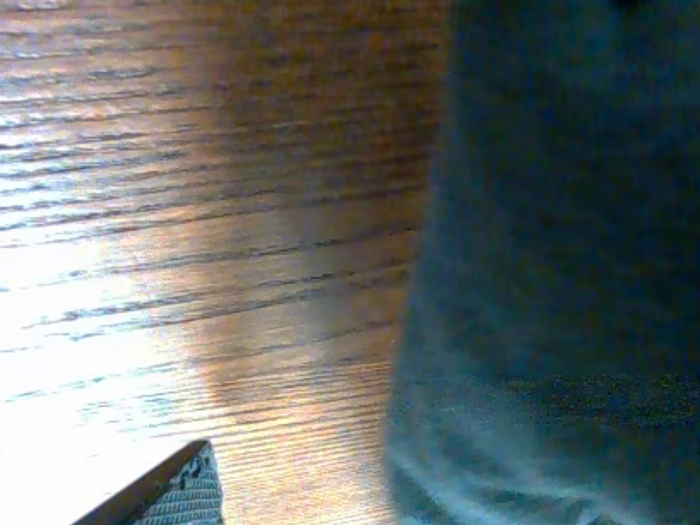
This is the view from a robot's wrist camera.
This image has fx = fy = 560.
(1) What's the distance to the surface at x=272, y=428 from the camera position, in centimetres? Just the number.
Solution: 10.9
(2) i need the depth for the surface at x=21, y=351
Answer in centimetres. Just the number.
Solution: 8.9
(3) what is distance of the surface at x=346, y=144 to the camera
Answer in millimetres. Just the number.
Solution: 75
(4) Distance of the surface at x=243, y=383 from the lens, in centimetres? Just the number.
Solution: 10.0
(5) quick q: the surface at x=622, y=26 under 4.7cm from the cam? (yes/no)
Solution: No.
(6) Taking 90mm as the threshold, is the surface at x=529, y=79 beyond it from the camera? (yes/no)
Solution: No.
